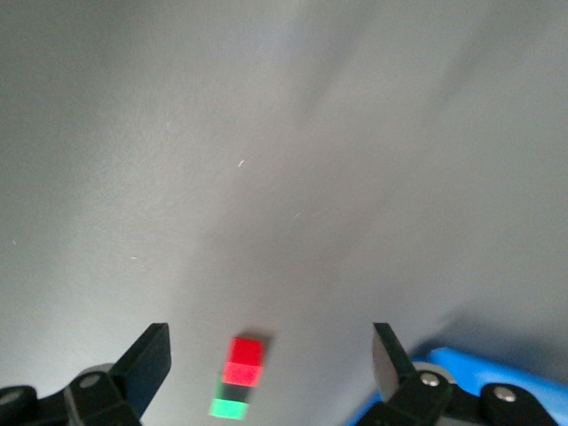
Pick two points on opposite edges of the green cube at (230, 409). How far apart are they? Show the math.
Physical size ≈ 4.9 cm
Edge pixels: (210, 406), (246, 412)
Size in the image = √((246 − 210)² + (412 − 406)²) = 36 px
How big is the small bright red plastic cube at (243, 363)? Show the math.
Physical size ≈ 5.1 cm
Edge pixels: (240, 385), (248, 339)
Size in the image = √((248 − 240)² + (385 − 339)²) = 47 px
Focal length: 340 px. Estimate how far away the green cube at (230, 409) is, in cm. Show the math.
Distance from the camera = focal length × physical size ÷ size in the image = 340 × 4.9 ÷ 36 = 46.3 cm
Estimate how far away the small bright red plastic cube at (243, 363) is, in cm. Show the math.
Distance from the camera = focal length × physical size ÷ size in the image = 340 × 5.1 ÷ 47 = 36.9 cm
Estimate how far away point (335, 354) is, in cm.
40.9
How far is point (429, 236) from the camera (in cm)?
32.7
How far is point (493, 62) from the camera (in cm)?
25.0
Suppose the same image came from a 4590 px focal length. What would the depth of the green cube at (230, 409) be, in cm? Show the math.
Distance from the camera = focal length × physical size ÷ size in the image = 4590 × 4.9 ÷ 36 = 624.8 cm
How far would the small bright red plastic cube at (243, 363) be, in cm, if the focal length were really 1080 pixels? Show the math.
Distance from the camera = focal length × physical size ÷ size in the image = 1080 × 5.1 ÷ 47 = 117.2 cm
